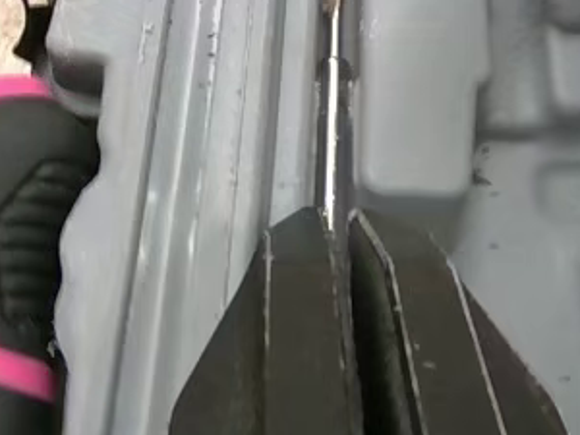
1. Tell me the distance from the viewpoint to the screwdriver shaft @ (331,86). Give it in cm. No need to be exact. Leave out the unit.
11
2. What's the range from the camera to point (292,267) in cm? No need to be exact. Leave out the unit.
8
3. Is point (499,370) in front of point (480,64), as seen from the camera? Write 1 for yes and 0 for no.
1
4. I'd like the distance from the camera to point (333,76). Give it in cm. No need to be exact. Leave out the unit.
11
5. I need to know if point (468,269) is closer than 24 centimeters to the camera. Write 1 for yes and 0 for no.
1
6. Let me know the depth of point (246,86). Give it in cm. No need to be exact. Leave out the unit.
11
